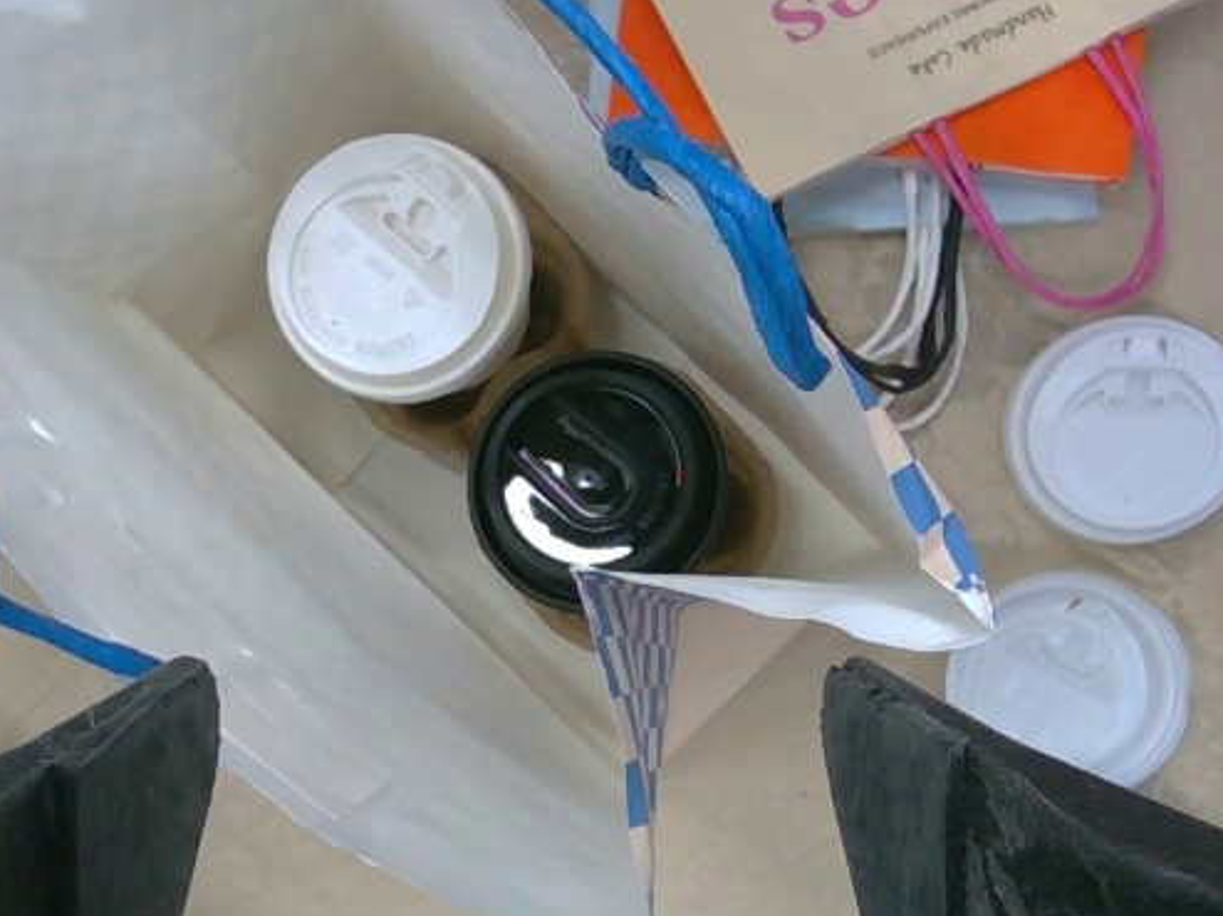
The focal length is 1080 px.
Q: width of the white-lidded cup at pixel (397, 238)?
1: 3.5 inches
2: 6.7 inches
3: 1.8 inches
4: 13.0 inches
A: 1
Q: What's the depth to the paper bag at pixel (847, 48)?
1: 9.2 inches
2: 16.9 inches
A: 2
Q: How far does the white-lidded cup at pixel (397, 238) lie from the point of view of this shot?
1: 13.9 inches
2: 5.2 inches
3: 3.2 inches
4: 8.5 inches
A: 1
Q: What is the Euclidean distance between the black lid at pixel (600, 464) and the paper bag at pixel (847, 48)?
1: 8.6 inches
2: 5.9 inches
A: 1
